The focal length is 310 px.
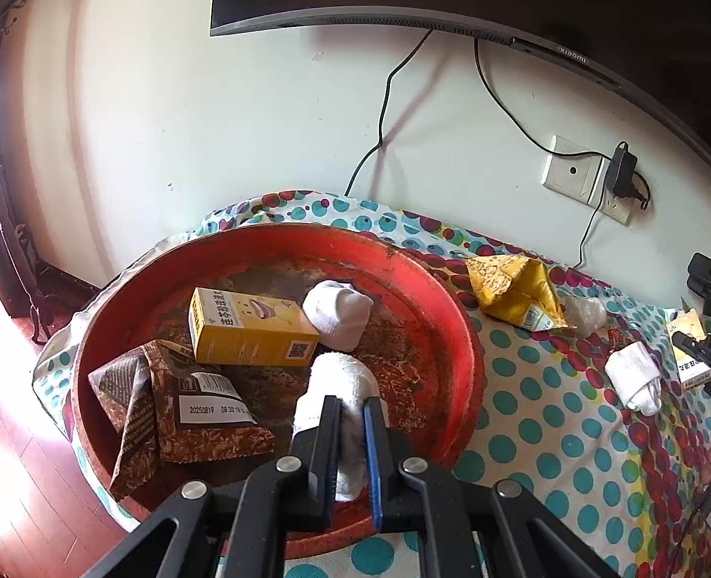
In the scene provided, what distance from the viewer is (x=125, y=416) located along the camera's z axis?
0.451ft

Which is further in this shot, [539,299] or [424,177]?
[424,177]

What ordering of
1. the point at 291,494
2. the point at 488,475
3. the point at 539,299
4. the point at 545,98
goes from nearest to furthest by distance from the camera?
the point at 291,494 < the point at 488,475 < the point at 539,299 < the point at 545,98

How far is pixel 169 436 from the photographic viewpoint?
12.4cm

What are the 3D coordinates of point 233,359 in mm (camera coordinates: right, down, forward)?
(-80, 45, 187)

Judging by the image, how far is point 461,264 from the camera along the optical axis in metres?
0.387

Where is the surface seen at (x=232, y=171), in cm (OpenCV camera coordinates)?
(-24.1, -23.8, 54.5)

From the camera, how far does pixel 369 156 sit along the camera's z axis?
18.10 inches

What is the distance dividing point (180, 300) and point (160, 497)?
203 mm

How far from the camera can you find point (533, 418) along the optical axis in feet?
0.680

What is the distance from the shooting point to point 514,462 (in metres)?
0.176

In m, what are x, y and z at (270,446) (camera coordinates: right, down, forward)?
(-0.050, 0.091, 0.158)

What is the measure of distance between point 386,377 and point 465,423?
0.271 feet

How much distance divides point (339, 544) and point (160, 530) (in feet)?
0.318

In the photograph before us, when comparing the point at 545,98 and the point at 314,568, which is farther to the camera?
the point at 545,98

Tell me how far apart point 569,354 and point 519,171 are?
0.908 ft

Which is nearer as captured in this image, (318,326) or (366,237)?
(318,326)

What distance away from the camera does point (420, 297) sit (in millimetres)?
298

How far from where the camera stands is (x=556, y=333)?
0.968 feet

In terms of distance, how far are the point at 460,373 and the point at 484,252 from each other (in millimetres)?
247

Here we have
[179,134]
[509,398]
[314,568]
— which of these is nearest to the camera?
[314,568]

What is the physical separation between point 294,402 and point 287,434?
1.03 inches

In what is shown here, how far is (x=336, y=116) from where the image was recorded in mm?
435
